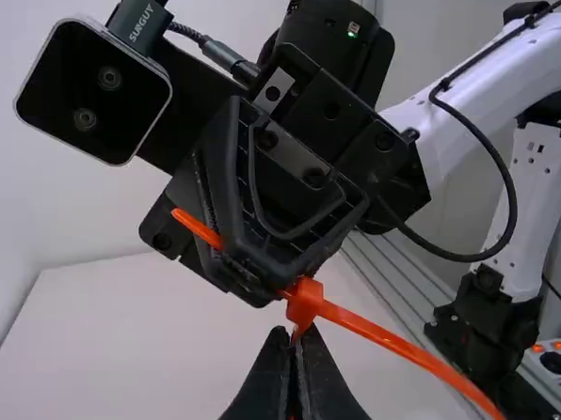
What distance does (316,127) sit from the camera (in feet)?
0.51

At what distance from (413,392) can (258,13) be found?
29.98 inches

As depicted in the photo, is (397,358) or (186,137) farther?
(397,358)

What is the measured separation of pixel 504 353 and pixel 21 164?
3.008ft

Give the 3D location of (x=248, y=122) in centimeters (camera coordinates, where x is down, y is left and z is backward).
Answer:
(-3.0, 1.1, -12.8)

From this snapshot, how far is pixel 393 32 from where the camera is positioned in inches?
33.51

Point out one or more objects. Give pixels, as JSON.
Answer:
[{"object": "strap", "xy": [406, 347]}]

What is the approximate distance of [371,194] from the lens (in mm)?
148

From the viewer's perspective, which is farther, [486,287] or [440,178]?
[486,287]

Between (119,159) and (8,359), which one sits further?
(8,359)

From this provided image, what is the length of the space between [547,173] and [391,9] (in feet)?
2.07

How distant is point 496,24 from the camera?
3.002ft

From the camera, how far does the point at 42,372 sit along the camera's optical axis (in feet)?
1.92

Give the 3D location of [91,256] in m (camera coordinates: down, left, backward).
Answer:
(0.113, 0.452, -0.889)

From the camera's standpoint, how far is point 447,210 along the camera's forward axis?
110.1 cm

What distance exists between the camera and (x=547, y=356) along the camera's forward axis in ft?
1.88

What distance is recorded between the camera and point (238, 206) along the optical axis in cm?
9.1

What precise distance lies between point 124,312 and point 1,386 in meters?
0.20
